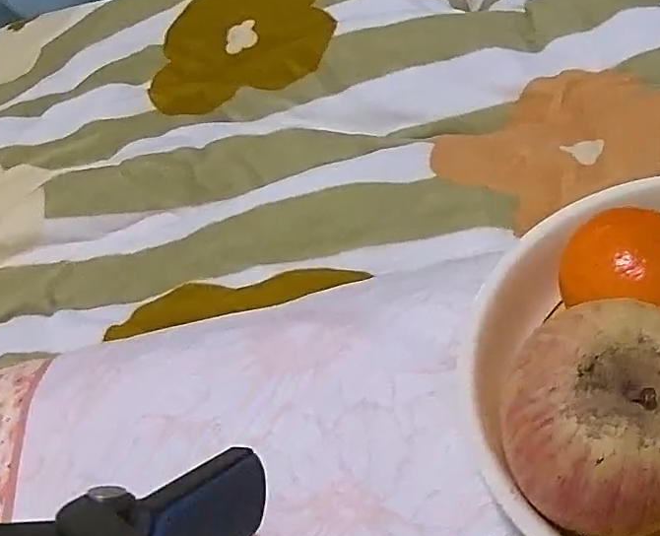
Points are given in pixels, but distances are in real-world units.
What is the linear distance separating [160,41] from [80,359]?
0.712m

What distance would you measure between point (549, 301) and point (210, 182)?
52.6cm

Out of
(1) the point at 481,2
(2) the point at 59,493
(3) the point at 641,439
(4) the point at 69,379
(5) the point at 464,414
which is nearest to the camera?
(3) the point at 641,439

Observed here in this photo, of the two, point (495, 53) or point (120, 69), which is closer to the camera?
point (495, 53)

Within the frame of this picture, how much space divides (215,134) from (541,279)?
1.919ft

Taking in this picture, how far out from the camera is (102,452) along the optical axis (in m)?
0.307

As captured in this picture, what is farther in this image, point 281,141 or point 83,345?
point 281,141

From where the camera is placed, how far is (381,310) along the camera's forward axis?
12.87 inches

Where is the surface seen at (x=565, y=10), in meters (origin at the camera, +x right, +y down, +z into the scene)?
(0.258, -0.297, 0.772)

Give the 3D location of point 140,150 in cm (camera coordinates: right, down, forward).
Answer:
(-22.2, -13.3, 82.3)

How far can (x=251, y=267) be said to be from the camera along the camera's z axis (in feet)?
2.146

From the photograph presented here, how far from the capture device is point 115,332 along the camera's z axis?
0.658m

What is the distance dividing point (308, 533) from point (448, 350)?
0.095 metres

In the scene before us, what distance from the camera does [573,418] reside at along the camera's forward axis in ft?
0.606

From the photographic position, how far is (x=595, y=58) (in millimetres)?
727

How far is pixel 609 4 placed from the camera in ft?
2.485

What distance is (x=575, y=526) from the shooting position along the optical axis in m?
0.190
